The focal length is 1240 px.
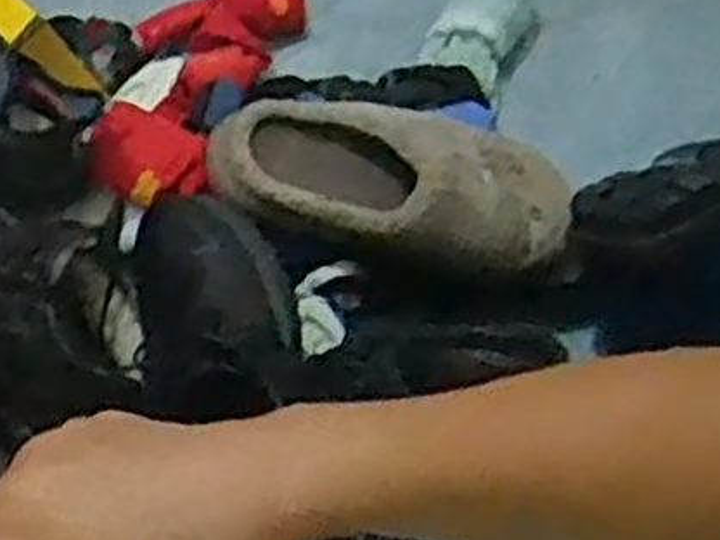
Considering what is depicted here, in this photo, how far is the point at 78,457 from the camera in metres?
0.38

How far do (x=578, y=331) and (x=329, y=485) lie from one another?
602 millimetres

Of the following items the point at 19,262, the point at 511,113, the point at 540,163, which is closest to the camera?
the point at 19,262

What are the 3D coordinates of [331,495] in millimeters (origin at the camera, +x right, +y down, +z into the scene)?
(-9, 68, 381)

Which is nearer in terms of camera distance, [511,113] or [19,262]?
[19,262]

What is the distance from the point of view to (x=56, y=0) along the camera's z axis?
1159 millimetres

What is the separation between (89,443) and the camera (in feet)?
1.26

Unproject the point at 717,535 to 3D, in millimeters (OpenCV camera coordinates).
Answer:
(117, 87, 432)

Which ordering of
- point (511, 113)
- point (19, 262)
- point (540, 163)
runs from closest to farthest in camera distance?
1. point (19, 262)
2. point (540, 163)
3. point (511, 113)

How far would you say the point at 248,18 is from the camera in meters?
1.04

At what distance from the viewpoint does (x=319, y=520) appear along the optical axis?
0.38m

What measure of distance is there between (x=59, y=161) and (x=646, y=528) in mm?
549

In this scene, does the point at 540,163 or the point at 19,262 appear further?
the point at 540,163

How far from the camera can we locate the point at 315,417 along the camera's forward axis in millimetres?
398

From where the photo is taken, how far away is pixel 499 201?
892mm

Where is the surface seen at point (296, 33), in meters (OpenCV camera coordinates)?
(-0.054, -0.203, 1.056)

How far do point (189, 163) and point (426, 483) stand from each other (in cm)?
52.5

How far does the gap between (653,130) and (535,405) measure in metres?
0.73

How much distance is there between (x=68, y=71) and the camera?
876 mm

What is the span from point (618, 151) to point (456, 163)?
0.25m

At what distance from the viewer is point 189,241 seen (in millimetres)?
766

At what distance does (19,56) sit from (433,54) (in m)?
0.37
